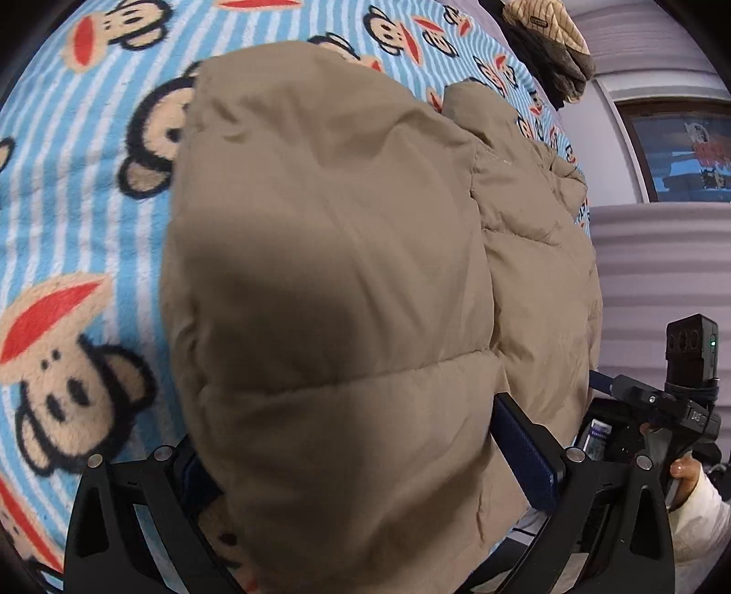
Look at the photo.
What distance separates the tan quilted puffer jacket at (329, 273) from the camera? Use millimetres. 53 mm
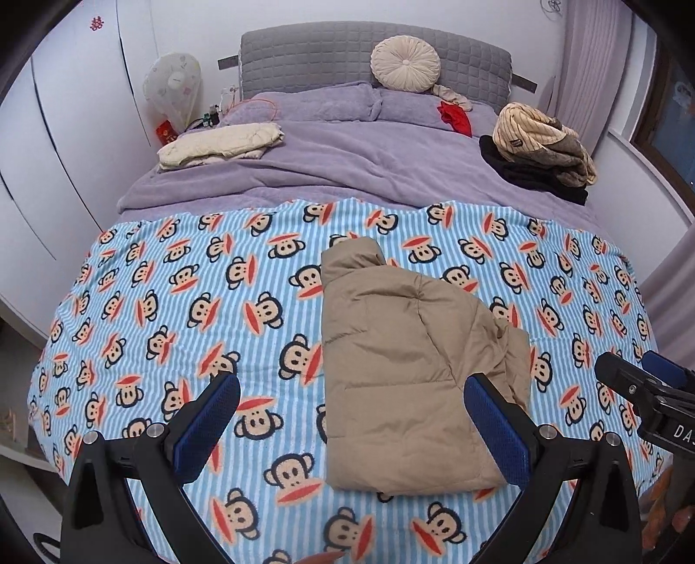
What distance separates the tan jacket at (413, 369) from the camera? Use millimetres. 302 mm
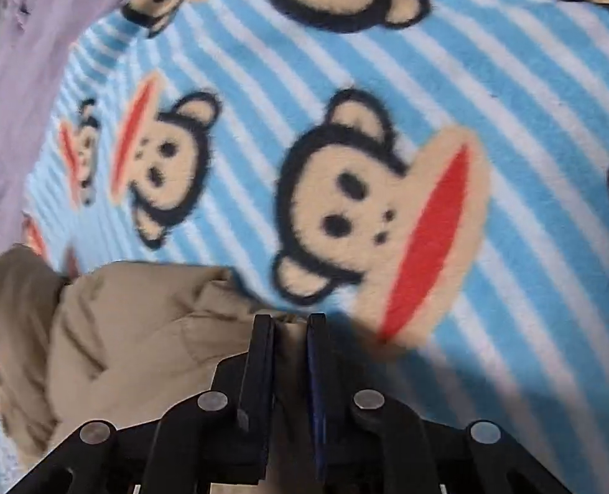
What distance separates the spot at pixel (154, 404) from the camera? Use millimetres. 134 mm
